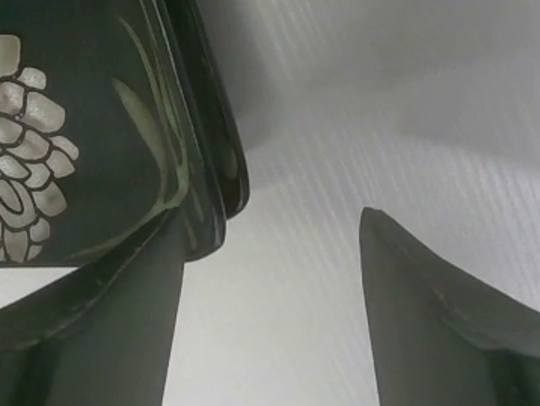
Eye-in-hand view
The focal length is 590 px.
[request] Measured from the camera, is the spot at column 302, row 104 farther than the spot at column 475, row 349?
[reply] Yes.
[request] Looking at this photo, is the spot at column 184, row 245 or the spot at column 456, row 26 farther from where the picture was taken?
[reply] The spot at column 184, row 245.
[request] Find the distance between the spot at column 537, row 9 and the camera. In cm, please.
[reply] Around 13.9 centimeters.
[request] Is the spot at column 192, row 162 nearer the camera than the spot at column 332, row 251 is?
[reply] Yes.
